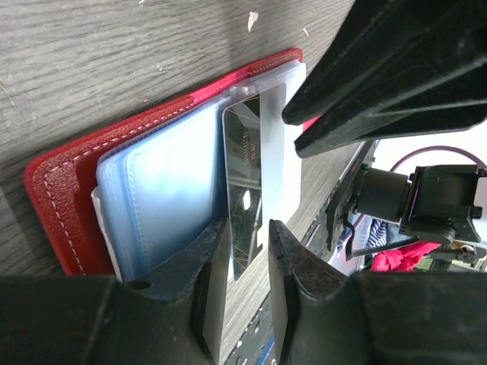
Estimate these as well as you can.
Can you confirm the open card holder at (59, 190) lies to the right of the end effector? Reply YES or NO.
NO.
